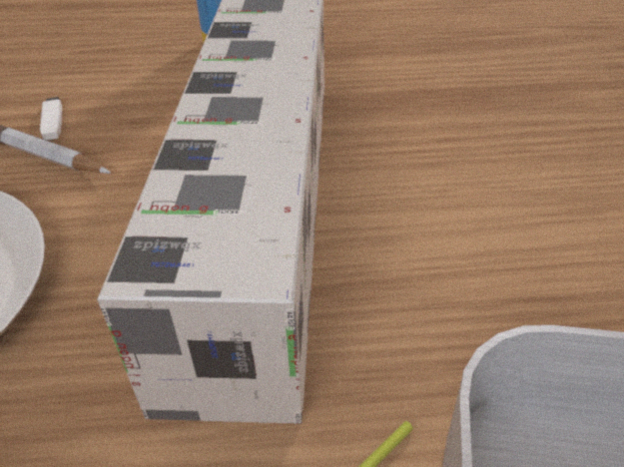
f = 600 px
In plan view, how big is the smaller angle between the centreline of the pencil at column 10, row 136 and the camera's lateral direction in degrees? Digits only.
28

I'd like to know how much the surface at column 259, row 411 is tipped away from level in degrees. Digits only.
90

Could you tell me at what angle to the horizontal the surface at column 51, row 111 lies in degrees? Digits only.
0

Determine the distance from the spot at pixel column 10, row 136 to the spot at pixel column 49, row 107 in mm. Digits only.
39

